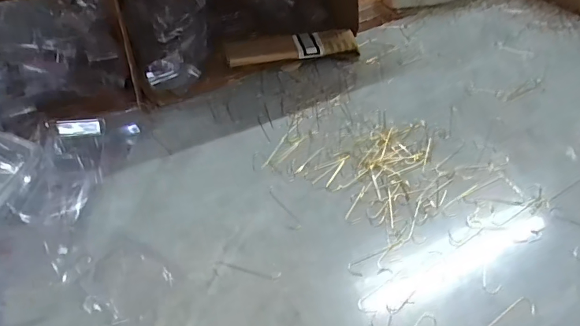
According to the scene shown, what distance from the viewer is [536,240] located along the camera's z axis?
0.410 meters

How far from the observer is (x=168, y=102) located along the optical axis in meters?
0.633

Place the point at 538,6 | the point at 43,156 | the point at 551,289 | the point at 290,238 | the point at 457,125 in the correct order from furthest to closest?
the point at 538,6 > the point at 457,125 > the point at 43,156 > the point at 290,238 > the point at 551,289

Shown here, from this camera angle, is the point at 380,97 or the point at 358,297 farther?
the point at 380,97

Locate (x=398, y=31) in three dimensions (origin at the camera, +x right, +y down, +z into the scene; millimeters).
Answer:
(180, -219, 752)

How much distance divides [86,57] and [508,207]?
57.6cm

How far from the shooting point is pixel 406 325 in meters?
0.361

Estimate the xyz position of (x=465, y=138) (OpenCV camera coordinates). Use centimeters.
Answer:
(20.4, -2.9, 52.6)

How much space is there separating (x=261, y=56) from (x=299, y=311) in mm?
406

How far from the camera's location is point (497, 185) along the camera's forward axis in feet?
1.540

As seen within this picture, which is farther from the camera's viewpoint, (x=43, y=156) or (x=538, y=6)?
(x=538, y=6)

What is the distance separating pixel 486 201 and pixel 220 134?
321 millimetres

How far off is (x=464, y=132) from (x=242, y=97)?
0.293 m

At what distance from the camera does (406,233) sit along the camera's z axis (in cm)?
43.1

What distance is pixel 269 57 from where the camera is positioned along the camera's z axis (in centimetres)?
66.5

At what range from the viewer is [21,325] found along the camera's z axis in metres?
0.393

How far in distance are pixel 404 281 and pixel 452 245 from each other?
0.064 metres

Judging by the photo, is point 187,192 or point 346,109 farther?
point 346,109

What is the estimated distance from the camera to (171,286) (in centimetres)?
40.8

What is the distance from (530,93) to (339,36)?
10.83 inches

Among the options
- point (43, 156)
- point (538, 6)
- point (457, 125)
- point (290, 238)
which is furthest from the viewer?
point (538, 6)

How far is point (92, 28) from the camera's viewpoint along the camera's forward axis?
0.628 metres

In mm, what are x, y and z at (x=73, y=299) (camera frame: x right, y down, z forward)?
(-197, 124, 411)
